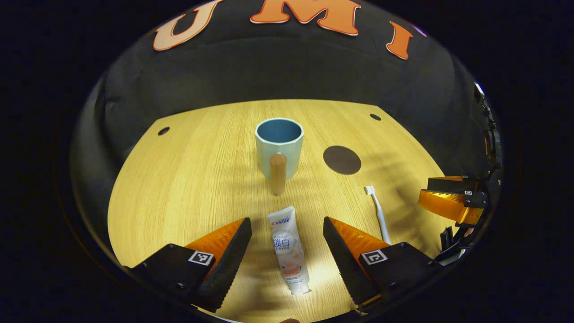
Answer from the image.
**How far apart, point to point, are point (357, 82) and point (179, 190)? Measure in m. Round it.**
0.69

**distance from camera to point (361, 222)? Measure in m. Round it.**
0.18

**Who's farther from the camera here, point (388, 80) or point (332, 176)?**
point (388, 80)

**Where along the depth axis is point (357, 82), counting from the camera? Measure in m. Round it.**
0.44

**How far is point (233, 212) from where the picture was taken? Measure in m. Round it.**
0.19

